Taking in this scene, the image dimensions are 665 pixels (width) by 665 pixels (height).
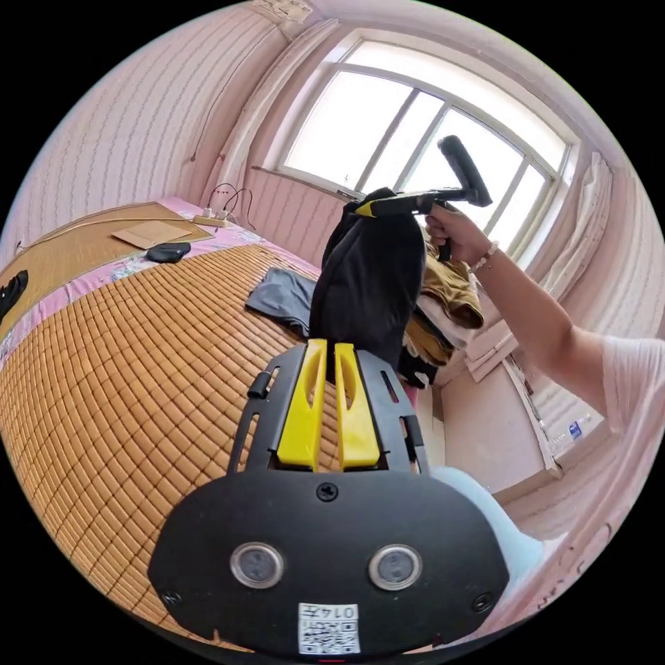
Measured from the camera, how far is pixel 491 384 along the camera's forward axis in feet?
4.130

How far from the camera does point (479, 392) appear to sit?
1328 mm

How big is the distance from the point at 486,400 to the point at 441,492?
1.710 m

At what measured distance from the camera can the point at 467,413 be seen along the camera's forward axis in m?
1.312

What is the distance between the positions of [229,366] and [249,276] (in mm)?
466

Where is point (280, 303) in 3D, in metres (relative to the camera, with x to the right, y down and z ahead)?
(-0.190, -0.126, 0.667)

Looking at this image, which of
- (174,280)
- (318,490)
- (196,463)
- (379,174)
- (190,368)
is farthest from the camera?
(379,174)

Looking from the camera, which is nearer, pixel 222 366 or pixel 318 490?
pixel 318 490

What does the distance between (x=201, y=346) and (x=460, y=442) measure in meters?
1.695

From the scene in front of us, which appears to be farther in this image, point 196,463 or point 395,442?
point 196,463

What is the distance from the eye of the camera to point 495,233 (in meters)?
1.217

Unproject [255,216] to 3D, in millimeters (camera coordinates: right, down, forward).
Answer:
(-725, -1119, 1485)

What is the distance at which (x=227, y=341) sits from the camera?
0.479 meters

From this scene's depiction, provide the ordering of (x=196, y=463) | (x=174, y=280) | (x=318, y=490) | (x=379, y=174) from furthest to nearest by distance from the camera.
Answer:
(x=379, y=174)
(x=174, y=280)
(x=196, y=463)
(x=318, y=490)

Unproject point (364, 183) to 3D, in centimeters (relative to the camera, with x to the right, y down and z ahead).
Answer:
(23.8, -122.5, 123.9)

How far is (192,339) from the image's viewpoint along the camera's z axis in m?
0.428

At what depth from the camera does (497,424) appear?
98.9cm

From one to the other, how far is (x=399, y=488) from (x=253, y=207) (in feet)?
6.642

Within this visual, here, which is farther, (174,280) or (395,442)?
(174,280)

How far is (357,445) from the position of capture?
6.5 cm

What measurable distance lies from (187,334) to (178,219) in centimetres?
100.7

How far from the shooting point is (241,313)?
575 millimetres

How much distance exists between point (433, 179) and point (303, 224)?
1.112m
